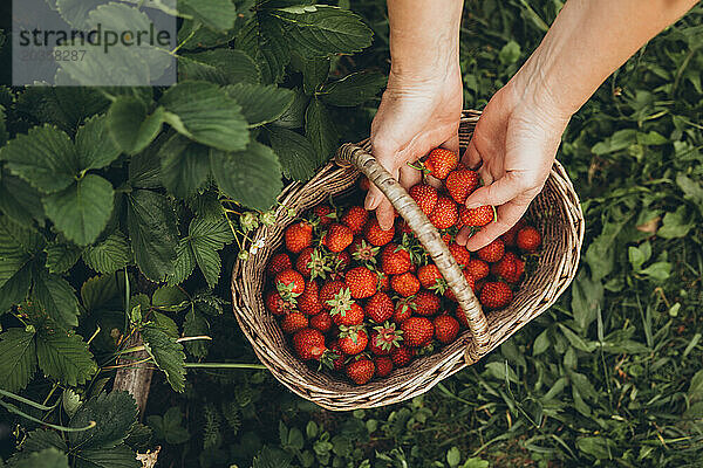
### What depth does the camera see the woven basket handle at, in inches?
32.1

